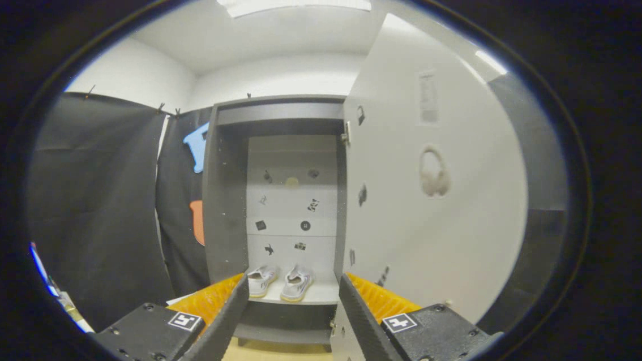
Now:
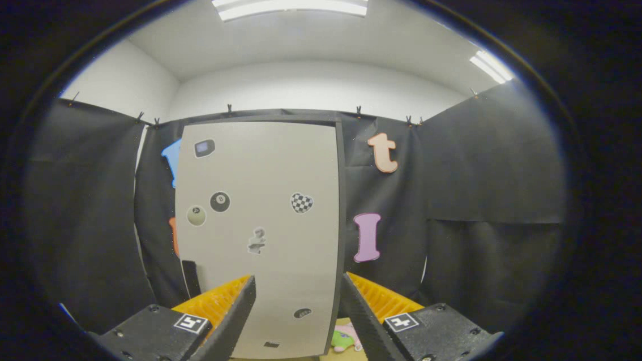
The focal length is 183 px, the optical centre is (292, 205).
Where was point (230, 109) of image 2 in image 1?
[249, 97]
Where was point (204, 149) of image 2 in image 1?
moved
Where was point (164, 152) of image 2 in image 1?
[186, 139]
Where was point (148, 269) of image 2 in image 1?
[166, 253]
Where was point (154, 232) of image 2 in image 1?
[175, 216]
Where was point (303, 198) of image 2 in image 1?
moved
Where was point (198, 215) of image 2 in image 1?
moved
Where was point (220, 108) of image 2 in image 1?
[239, 98]
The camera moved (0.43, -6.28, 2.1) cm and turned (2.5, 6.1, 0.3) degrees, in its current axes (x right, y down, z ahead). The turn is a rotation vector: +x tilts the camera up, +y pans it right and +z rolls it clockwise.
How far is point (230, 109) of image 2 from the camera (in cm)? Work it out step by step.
Same point in image 1: (249, 97)
Lens distortion: too large to triangulate
Depth by eye: about 95.9 cm
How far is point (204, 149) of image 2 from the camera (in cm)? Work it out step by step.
Same point in image 1: it moved, so can't triangulate
Depth by eye: about 34.8 cm
